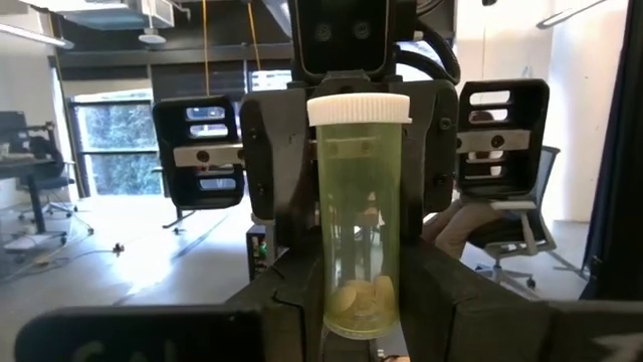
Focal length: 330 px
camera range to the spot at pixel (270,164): 0.138 meters
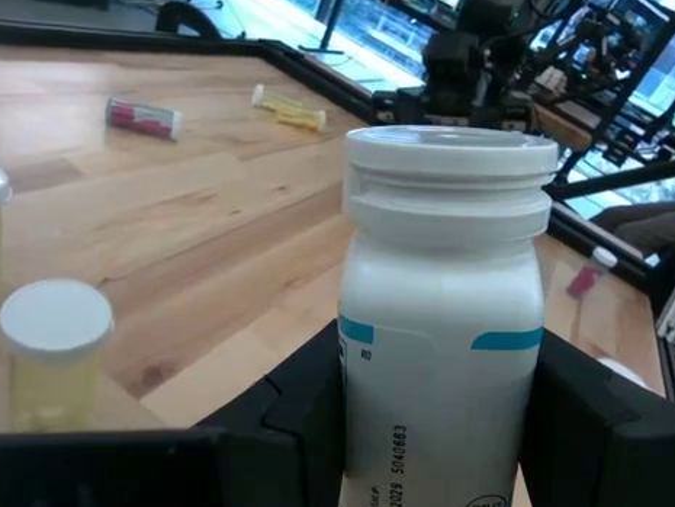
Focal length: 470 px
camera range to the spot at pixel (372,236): 0.077 meters
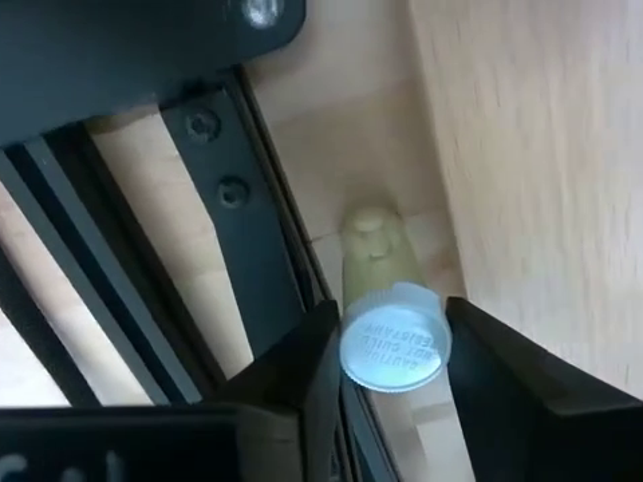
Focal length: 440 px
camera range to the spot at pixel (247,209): 0.124 meters
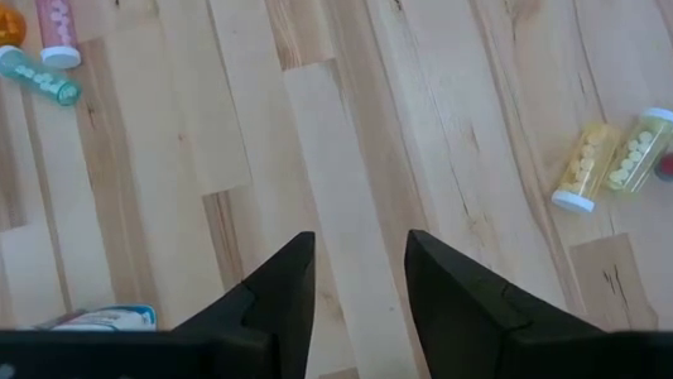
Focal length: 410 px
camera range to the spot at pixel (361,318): 0.316 meters
